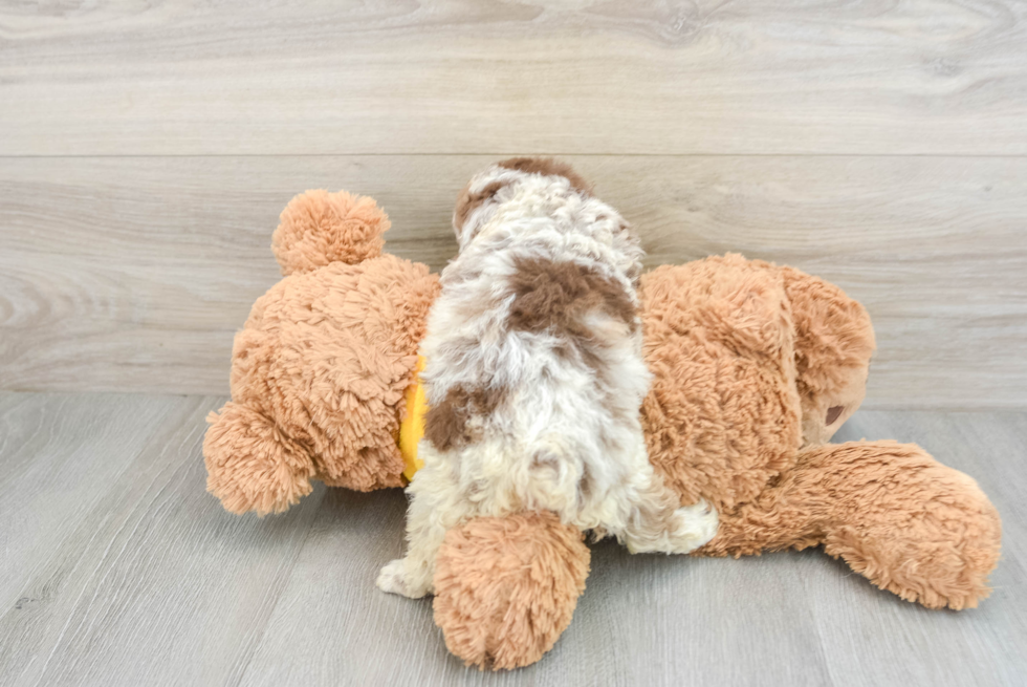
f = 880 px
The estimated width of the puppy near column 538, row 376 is 15.6 cm.
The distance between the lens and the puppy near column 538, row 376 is 58.7 cm.
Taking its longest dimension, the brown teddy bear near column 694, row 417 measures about 60.3 cm.
